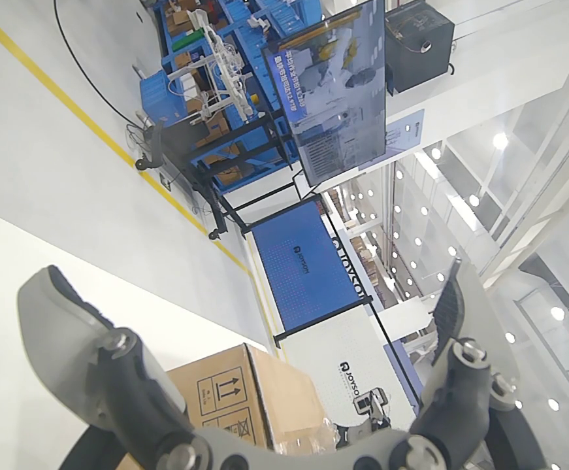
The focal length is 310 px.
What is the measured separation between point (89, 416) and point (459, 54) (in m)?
4.183

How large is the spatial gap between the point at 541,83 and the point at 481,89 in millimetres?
908

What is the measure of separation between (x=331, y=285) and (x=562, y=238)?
430.3 centimetres

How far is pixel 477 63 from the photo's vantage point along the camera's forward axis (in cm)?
315.8

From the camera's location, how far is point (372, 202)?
6.206m

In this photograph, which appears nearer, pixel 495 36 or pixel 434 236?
pixel 495 36

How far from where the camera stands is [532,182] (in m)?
4.302

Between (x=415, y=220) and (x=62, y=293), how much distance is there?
674.6 cm

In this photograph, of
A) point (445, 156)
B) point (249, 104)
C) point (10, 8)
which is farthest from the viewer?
point (445, 156)

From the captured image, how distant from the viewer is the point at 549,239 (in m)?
4.983

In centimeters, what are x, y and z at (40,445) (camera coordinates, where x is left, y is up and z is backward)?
(19.2, -16.4, -23.4)

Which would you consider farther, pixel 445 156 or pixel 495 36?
pixel 445 156

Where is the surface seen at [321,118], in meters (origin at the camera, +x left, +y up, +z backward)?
(-0.292, 0.924, -2.513)

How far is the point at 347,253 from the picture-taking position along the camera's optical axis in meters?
3.629

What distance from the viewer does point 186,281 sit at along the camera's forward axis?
6.867 ft

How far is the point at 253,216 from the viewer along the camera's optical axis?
4.016 meters

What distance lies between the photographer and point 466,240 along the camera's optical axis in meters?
5.772

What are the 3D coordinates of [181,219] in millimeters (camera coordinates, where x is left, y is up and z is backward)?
(788, 114, -2462)

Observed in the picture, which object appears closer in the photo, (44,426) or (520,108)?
(44,426)

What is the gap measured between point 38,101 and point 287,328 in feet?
9.082

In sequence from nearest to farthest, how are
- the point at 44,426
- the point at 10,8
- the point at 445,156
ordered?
the point at 44,426
the point at 10,8
the point at 445,156

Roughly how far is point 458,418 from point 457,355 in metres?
0.015

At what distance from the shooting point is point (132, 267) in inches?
62.94
